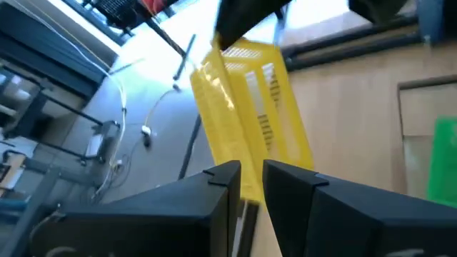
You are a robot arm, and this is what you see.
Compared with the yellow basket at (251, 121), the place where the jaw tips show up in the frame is lower.
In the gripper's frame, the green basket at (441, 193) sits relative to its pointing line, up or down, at 10.8cm down.
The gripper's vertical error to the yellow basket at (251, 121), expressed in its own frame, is 2.2cm down.
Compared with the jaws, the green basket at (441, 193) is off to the right.
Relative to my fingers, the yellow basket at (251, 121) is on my right.
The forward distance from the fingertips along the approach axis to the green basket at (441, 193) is 13.3cm.
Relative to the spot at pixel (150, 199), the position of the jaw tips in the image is higher.
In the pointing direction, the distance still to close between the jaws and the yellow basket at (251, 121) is 14.8cm.
